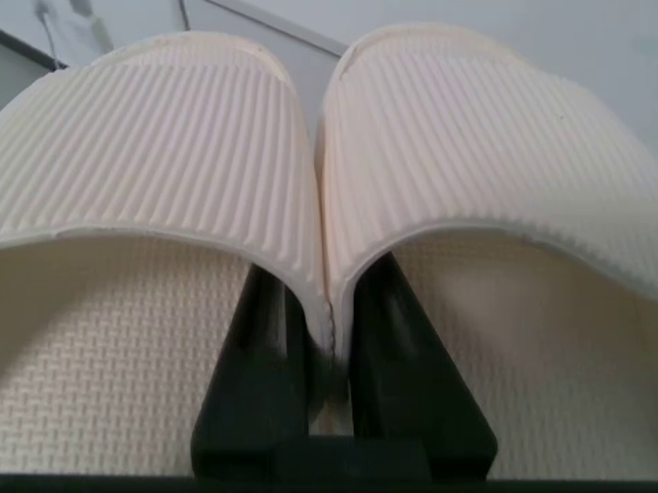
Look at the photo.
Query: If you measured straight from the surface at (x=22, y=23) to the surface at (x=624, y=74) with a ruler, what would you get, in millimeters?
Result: About 961 mm apart.
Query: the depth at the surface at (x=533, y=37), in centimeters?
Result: Roughly 34.2 cm.
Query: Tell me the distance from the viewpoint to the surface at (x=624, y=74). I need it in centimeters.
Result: I'd say 32.6 cm.
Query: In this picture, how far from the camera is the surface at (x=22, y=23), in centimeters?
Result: I'd estimate 79.1 cm.
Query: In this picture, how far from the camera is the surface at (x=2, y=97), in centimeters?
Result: I'd say 110.4 cm.
